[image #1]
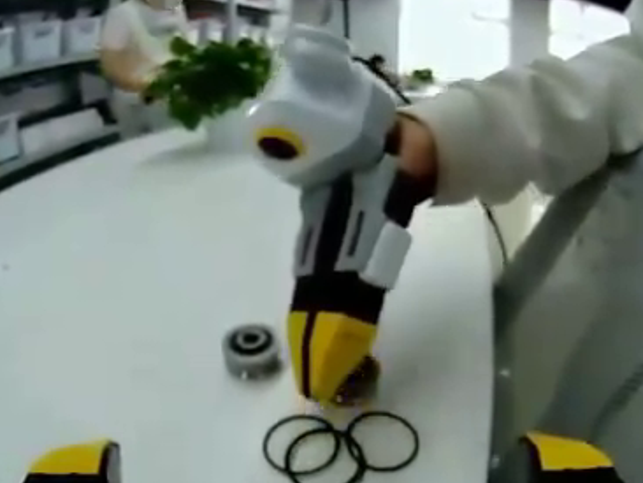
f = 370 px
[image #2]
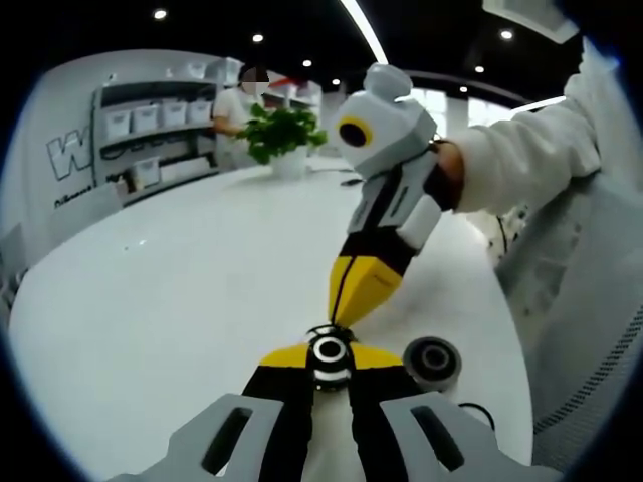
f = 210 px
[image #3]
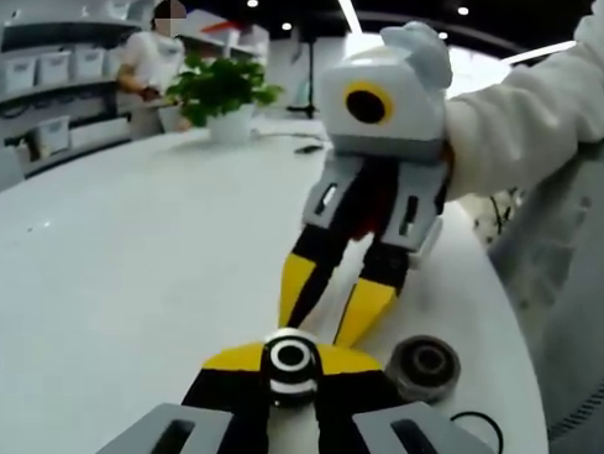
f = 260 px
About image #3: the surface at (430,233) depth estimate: 0.130 m
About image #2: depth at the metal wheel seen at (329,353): 0.117 m
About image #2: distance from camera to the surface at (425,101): 3.812 m
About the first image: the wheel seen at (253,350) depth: 0.242 m
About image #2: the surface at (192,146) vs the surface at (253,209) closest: the surface at (253,209)
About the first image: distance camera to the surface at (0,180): 1.772 m
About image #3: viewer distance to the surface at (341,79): 0.125 m
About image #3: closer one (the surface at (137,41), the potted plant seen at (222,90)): the potted plant seen at (222,90)
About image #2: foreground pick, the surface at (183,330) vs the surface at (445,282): the surface at (183,330)
